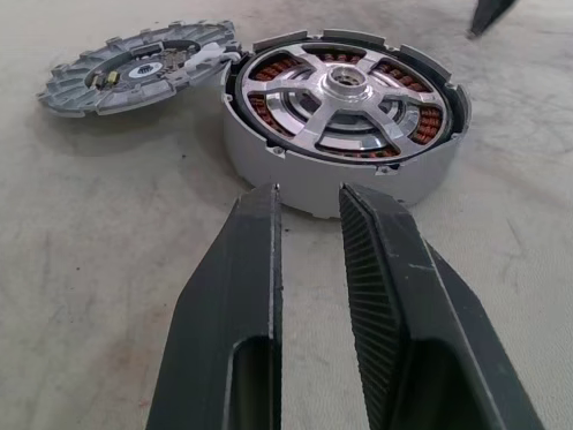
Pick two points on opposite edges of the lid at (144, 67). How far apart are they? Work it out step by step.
Actual size: about 8.6 cm
Opposite edges: (38, 98), (239, 41)
Size in the image = sqrt((239 - 38)^2 + (98 - 41)^2) = 209 px
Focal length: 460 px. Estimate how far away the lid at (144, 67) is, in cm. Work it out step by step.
Depth = focal length * actual size / size in the image = 460 * 8.6 / 209 = 18.9 cm
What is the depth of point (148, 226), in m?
0.148
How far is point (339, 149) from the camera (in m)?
0.157
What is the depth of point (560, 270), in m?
0.146
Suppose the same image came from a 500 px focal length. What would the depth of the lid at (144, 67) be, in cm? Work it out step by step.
Depth = focal length * actual size / size in the image = 500 * 8.6 / 209 = 20.6 cm
